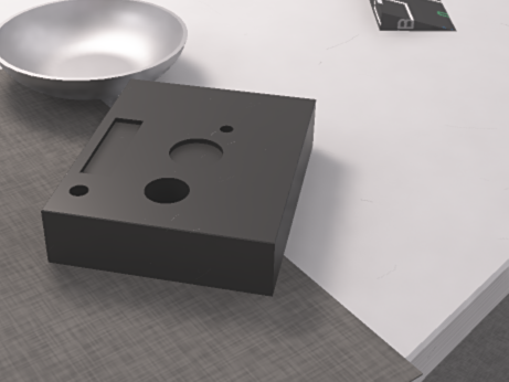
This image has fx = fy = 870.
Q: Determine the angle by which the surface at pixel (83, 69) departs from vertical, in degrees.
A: 90
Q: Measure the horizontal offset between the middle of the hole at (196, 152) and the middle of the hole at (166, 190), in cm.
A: 3.9
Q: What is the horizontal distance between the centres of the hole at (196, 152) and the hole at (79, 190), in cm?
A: 6.9
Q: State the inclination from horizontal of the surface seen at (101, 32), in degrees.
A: 38
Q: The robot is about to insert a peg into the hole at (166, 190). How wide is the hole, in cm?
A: 2.4
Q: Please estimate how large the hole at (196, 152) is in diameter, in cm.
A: 3.0
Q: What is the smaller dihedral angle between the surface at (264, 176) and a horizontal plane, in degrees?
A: 0
